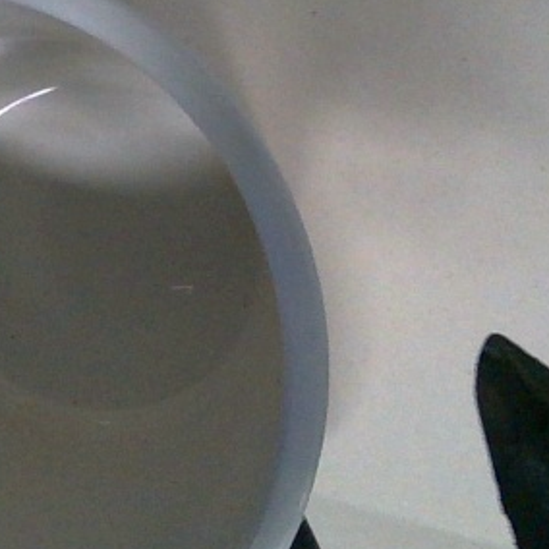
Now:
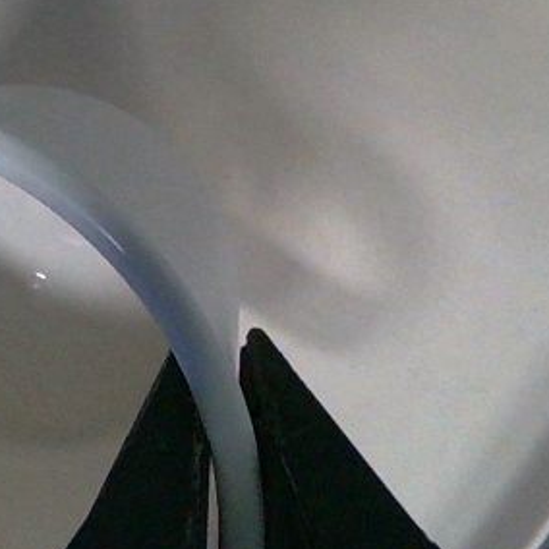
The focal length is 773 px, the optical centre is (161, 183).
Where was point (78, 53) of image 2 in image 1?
out of view
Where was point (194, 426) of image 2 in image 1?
on the gripper
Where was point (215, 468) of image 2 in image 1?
on the gripper
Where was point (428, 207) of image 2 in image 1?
out of view
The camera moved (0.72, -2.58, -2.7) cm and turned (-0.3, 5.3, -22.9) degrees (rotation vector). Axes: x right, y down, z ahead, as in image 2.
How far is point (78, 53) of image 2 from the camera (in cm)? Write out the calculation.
Match in image 1: out of view, so can't triangulate
Estimated depth ≈ 17.8 cm
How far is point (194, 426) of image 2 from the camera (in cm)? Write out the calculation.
Match in image 1: it moves with the camera, so can't triangulate
Estimated depth ≈ 7.8 cm
